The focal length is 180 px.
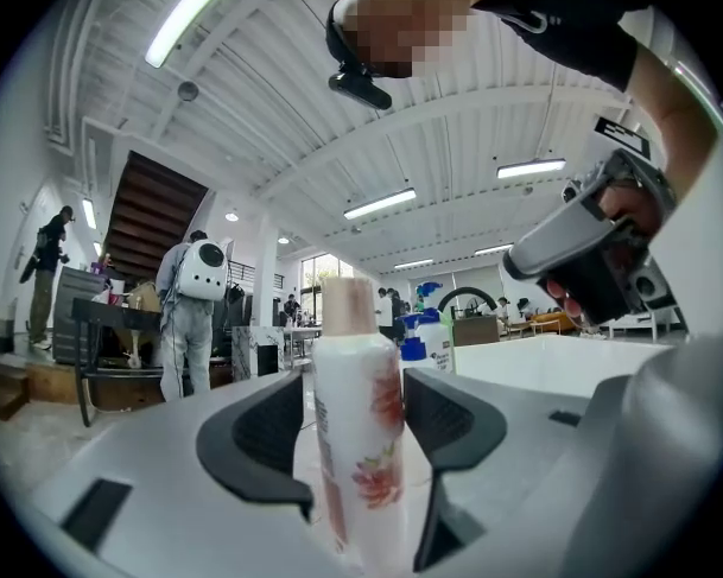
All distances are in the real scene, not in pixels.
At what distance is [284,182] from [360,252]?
10.014 feet

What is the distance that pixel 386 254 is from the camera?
508.4cm

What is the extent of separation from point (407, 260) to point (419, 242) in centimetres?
73.4

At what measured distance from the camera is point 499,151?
178.0cm

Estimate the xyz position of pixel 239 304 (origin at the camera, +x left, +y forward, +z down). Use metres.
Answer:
(1.666, 2.155, 0.215)

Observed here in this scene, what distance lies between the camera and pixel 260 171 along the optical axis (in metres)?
1.977

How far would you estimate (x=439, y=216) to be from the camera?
346.2 cm

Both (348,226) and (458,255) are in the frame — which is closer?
(348,226)

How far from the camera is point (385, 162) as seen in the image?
2.109 metres

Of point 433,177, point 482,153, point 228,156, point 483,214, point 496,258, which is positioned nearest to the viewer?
point 228,156

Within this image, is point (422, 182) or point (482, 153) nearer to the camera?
point (482, 153)

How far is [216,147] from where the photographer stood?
1.428 m

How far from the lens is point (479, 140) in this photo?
167.7cm

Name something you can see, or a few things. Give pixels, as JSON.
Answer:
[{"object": "bottle", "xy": [357, 437]}]

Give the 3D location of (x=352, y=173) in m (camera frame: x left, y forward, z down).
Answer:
(0.131, 2.281, -1.642)

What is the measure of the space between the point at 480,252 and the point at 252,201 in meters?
5.612

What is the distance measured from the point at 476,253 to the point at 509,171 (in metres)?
3.314

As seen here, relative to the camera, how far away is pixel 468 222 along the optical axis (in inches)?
145.92
